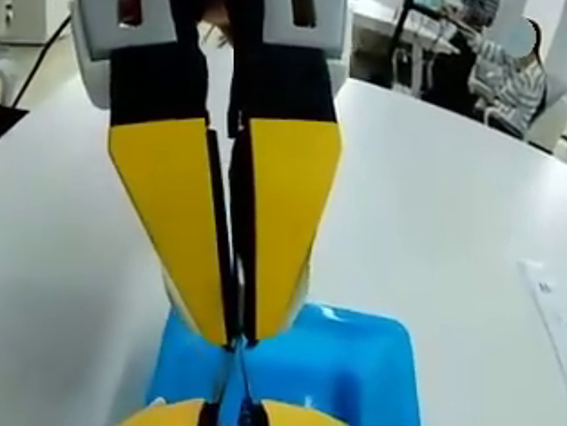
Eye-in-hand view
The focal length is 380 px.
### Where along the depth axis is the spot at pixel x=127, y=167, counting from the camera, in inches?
around 3 inches

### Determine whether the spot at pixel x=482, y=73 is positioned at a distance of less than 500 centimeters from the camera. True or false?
true

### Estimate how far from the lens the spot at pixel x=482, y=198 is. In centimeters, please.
around 46 centimeters

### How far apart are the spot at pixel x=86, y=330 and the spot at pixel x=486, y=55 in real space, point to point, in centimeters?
around 240 centimeters

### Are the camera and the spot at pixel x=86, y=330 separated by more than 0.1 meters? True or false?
true

